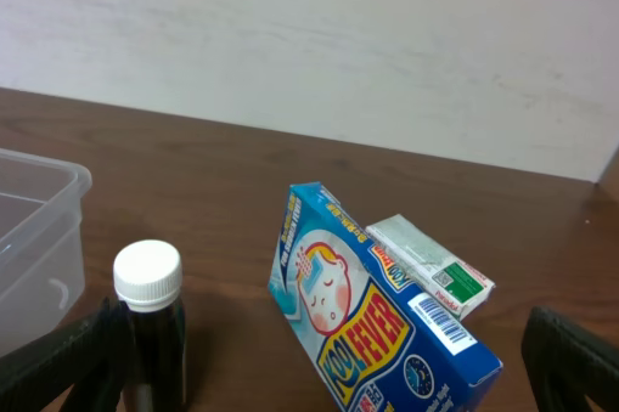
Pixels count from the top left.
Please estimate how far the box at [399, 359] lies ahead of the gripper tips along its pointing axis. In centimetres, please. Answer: 8.0
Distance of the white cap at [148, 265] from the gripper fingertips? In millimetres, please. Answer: 117
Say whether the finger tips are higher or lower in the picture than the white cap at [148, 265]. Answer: lower
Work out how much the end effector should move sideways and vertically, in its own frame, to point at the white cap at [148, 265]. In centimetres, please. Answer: left 8.2, down 3.4
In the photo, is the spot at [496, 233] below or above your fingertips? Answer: above
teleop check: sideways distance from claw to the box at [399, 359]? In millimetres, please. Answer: right 38
